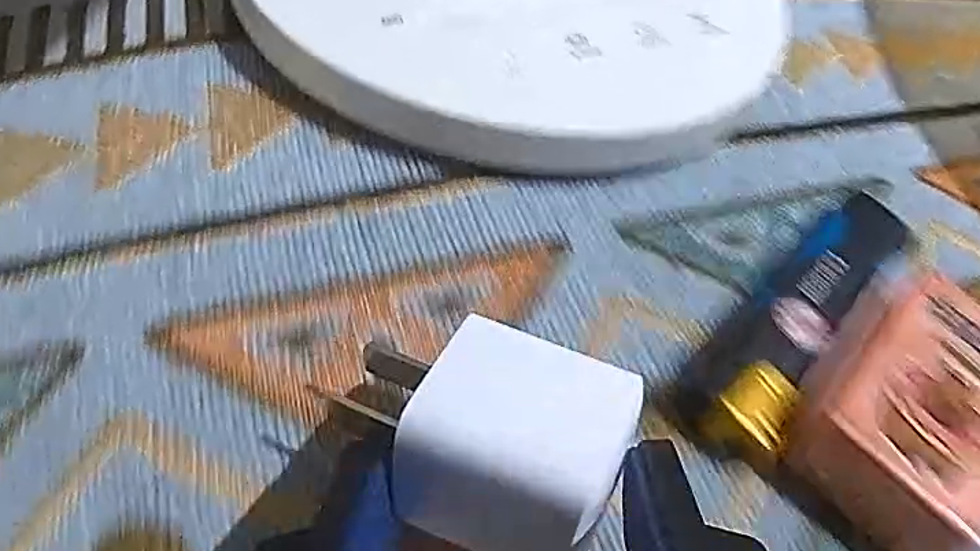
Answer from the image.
[INFO] the white charger cube at (514, 436) - width: 3.1 centimetres.
